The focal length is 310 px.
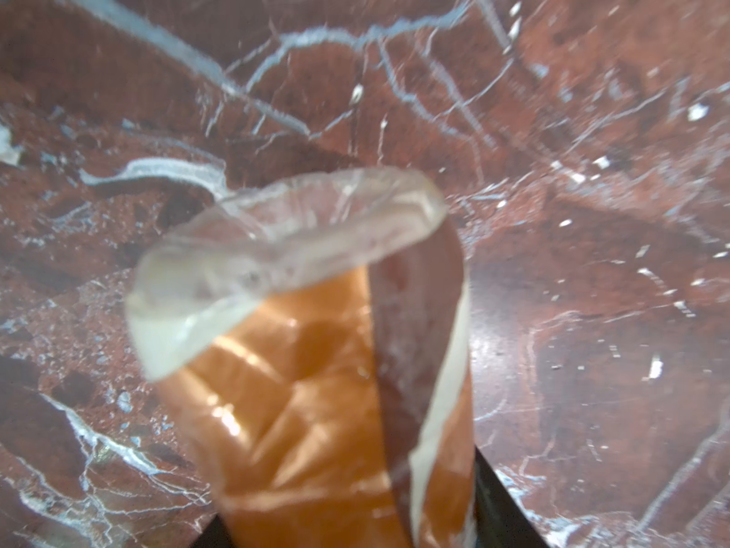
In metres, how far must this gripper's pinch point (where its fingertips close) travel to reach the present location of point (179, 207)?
0.101

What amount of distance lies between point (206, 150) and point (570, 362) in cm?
18.1

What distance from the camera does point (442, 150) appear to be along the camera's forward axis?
11.6 cm

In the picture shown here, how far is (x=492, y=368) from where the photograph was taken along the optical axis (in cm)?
14.6

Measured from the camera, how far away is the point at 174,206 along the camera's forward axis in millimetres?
111

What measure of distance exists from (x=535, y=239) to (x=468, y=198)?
0.035 meters

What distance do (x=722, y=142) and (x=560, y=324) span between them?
96 mm

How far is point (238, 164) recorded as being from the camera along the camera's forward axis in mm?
110

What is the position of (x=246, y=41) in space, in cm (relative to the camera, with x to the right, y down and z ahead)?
(-3.8, -7.0, 10.0)

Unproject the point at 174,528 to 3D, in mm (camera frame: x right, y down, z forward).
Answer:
(-93, 116, 152)

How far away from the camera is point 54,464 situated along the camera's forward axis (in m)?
0.135

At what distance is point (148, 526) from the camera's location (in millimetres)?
150

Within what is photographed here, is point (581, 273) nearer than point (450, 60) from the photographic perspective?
No

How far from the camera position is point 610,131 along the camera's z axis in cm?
12.0

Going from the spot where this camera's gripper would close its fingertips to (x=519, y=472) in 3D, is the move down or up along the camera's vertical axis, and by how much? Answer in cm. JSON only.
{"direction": "down", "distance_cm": 5.1}

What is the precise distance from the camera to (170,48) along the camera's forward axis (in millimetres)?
98

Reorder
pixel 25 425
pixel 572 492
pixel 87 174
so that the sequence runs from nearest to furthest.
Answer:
pixel 87 174 → pixel 25 425 → pixel 572 492

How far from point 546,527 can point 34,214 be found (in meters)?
0.284

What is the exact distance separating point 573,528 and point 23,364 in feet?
0.951

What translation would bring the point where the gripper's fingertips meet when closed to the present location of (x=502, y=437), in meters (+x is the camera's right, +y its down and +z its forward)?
(0.070, 0.029, 0.064)

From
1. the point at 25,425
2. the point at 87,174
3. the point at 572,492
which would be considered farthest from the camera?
the point at 572,492

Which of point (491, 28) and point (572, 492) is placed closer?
point (491, 28)

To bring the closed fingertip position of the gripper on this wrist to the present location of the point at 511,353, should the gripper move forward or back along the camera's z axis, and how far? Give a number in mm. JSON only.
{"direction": "forward", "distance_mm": 50}

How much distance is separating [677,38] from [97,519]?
30.9 centimetres

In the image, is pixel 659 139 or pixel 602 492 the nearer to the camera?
pixel 659 139

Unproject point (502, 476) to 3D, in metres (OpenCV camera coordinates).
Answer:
(0.075, 0.103, 0.167)

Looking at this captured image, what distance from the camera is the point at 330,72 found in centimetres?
10.5
